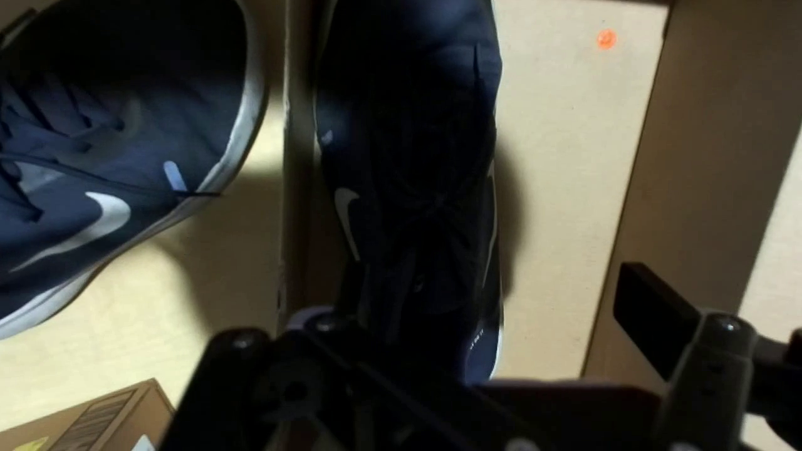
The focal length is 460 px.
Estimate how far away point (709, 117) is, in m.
0.27
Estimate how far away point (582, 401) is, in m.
0.09
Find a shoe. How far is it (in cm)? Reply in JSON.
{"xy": [410, 58], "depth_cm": 22.9}
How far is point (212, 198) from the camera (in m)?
0.30
